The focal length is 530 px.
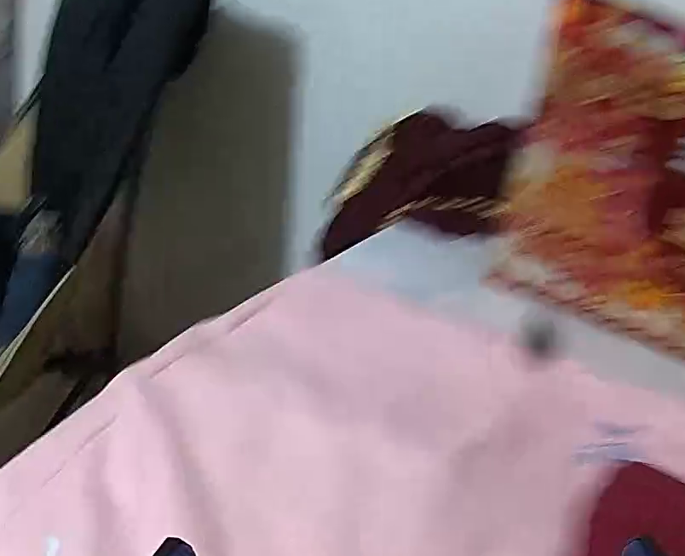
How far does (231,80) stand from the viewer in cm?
82.1

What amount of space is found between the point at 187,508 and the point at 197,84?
799mm

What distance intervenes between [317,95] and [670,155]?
1.693 feet

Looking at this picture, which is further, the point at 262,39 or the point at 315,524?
the point at 262,39

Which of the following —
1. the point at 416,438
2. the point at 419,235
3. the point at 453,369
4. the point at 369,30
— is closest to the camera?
the point at 416,438

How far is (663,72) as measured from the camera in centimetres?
33.8

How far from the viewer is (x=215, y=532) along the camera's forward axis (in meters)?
0.218

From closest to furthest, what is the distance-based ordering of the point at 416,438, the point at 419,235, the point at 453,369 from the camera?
the point at 416,438, the point at 453,369, the point at 419,235

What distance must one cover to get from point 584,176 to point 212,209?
685 millimetres

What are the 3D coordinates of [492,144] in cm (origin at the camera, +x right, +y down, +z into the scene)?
(16.2, -15.5, 56.0)

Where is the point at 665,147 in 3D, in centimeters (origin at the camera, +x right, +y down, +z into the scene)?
(25.3, -12.0, 36.1)

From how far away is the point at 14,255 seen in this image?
661 millimetres

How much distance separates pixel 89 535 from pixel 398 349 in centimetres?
23.7

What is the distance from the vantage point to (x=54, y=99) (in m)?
0.745

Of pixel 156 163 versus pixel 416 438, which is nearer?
pixel 416 438

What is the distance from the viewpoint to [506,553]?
221 millimetres

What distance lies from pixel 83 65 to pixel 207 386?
23.59 inches

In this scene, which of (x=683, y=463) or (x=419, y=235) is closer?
(x=683, y=463)

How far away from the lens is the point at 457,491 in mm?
254

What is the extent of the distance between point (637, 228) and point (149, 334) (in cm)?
106.3

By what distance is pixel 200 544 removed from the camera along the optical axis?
0.693ft

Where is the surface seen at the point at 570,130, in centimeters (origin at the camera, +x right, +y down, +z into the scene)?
(18.3, -13.2, 40.0)

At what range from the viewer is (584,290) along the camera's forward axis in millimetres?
449
